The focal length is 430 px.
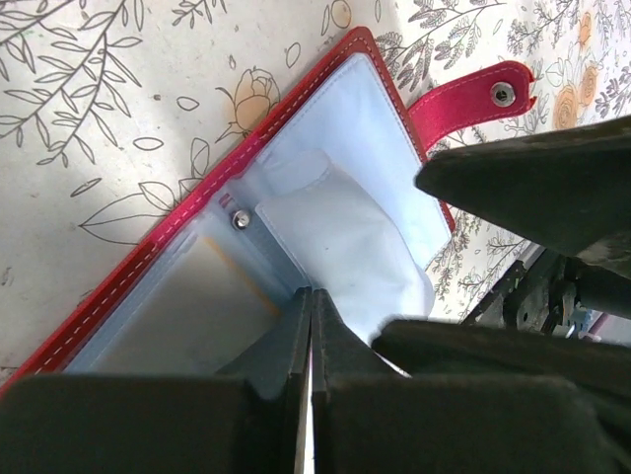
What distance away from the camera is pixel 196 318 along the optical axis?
0.401ft

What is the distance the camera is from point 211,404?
32mm

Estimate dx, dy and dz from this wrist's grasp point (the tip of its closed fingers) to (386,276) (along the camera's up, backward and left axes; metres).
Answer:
(0.005, -0.020, -0.030)

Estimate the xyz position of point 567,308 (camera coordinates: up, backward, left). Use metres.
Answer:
(-0.052, -0.305, -0.184)

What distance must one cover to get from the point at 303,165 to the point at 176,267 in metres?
0.050

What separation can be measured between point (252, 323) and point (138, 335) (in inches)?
1.40

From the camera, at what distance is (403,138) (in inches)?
6.53

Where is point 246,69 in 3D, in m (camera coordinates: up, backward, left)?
(0.049, -0.125, 0.020)

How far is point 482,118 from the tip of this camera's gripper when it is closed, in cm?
9.6

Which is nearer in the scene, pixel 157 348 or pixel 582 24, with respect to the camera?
pixel 157 348

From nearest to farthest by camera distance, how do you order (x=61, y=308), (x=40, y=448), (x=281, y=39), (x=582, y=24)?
(x=40, y=448) < (x=61, y=308) < (x=281, y=39) < (x=582, y=24)

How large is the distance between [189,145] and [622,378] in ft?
0.358

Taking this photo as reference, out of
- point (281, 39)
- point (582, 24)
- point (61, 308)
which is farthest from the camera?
point (582, 24)

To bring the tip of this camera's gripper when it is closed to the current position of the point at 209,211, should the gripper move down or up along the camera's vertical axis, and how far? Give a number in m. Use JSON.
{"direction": "up", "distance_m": 0.027}

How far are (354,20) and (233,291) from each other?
0.102m

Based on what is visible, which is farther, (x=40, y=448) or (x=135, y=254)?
(x=135, y=254)

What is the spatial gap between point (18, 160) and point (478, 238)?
20.9 centimetres

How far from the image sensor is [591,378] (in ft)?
0.222

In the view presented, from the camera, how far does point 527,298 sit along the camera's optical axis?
0.869 ft

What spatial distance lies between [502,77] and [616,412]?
124 mm

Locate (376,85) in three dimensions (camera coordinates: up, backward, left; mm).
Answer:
(53, -148, -21)

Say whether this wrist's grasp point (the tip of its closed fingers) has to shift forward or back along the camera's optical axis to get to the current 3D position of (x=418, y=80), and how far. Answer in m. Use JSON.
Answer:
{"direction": "forward", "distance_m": 0.027}

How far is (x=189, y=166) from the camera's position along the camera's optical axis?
119 mm

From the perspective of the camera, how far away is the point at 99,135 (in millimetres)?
103

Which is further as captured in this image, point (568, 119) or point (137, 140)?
point (568, 119)

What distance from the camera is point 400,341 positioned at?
85mm

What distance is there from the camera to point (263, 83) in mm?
129
